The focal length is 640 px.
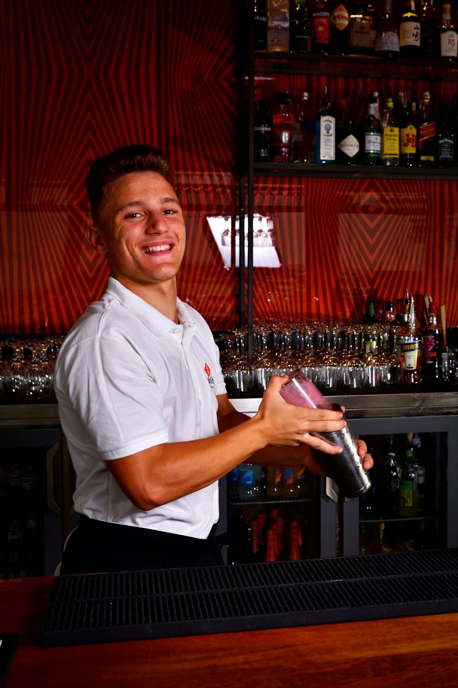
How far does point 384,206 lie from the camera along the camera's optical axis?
335 centimetres

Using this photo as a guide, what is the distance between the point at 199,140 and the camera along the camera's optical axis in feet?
10.5

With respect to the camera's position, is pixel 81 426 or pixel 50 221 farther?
pixel 50 221

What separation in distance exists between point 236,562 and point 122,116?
2155 millimetres

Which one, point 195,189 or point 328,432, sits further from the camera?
point 195,189

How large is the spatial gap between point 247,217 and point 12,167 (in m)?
1.15

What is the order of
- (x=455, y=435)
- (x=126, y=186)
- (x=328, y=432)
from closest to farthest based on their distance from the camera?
(x=328, y=432) → (x=126, y=186) → (x=455, y=435)

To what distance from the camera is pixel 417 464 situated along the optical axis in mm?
2734

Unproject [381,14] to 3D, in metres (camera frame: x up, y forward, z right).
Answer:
(1.64, 3.21, 0.76)

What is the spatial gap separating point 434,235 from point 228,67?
137cm

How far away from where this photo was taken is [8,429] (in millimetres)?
2414

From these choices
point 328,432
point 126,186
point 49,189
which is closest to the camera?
point 328,432

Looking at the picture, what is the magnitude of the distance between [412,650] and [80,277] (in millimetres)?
2636

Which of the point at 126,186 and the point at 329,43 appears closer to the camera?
the point at 126,186

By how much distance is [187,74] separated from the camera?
3158 mm

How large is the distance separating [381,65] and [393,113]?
24 cm

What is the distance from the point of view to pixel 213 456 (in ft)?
3.91

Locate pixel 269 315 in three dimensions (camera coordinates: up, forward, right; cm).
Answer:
(15, 332, 21)

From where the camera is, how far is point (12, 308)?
10.2 feet

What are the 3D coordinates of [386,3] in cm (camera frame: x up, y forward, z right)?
(169, 319, 78)

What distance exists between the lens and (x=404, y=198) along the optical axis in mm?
3359

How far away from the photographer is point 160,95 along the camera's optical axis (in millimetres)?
3150

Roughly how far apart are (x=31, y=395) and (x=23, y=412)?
16 centimetres
